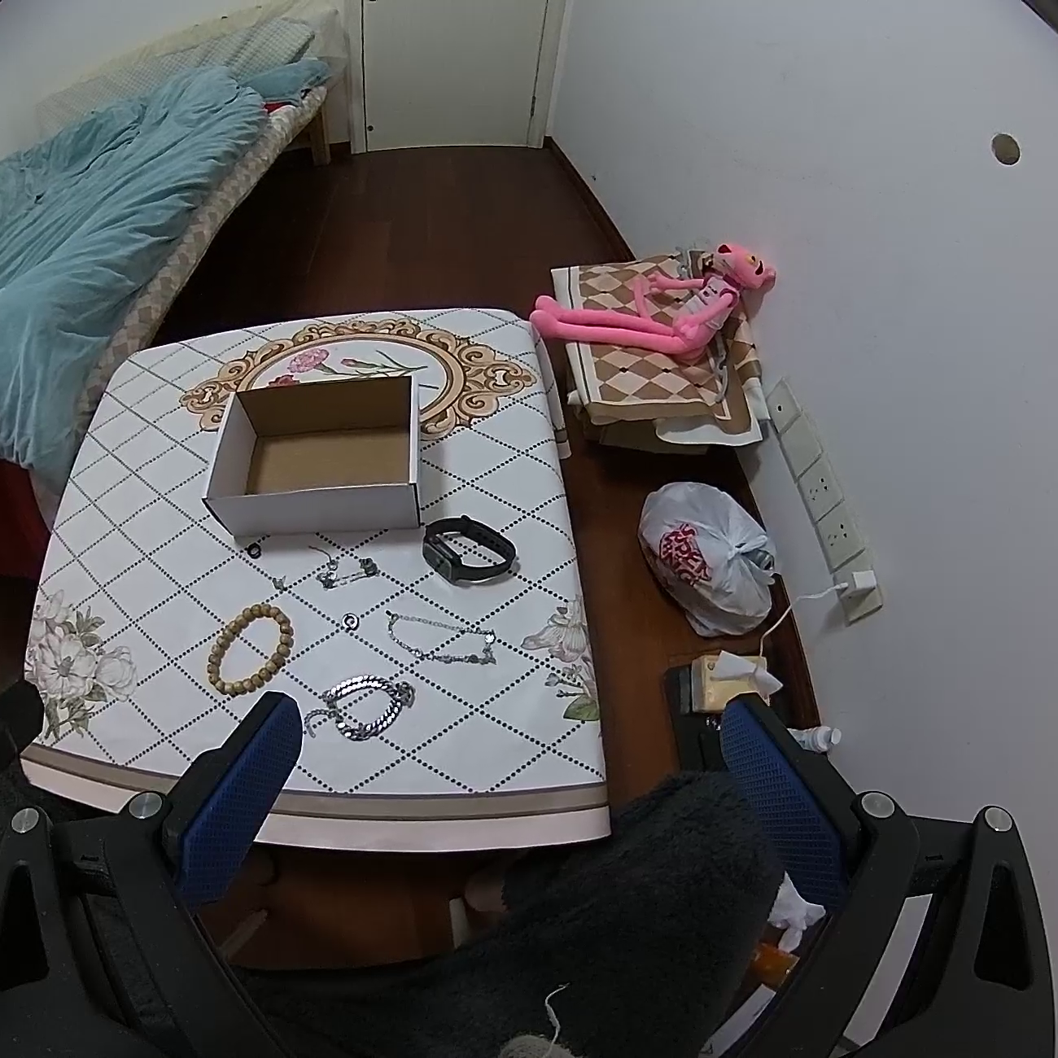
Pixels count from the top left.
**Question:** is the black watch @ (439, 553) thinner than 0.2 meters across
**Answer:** yep

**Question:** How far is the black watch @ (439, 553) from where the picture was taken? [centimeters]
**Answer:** 39.0 centimeters.

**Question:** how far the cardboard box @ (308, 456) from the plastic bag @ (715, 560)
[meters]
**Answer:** 0.605 meters

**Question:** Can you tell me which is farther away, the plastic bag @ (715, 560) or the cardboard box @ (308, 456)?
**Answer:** Probably the plastic bag.

